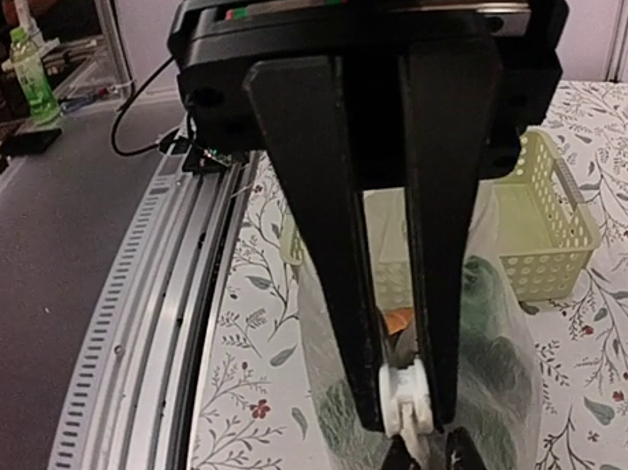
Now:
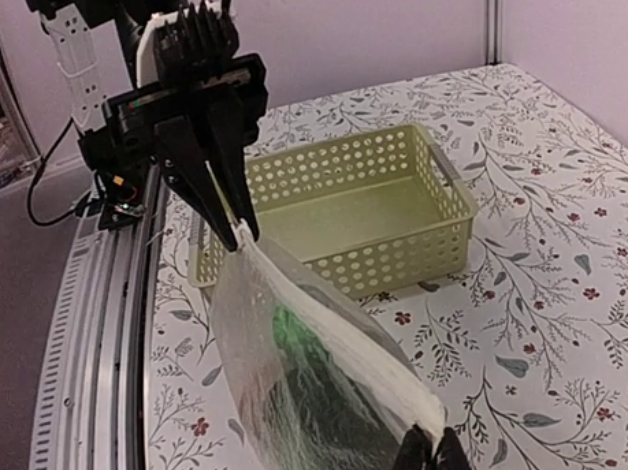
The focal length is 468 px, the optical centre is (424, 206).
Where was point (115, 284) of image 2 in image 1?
[191, 233]
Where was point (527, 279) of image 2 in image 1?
[627, 321]
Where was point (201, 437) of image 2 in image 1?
[259, 420]
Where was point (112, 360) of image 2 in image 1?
[175, 314]
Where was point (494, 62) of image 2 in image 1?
[615, 79]
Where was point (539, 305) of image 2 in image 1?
out of view
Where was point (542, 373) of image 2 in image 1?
[626, 425]
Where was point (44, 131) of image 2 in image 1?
[140, 58]
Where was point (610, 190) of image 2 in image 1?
out of view
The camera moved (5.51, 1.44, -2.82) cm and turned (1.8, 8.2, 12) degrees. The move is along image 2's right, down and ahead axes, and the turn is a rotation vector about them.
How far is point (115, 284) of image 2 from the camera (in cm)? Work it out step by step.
In image 1: (191, 233)
Lens distortion: too large to triangulate
Depth ≈ 50.5 cm
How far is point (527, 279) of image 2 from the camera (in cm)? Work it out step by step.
In image 1: (627, 321)
Lens distortion: too large to triangulate
Depth ≈ 49.4 cm
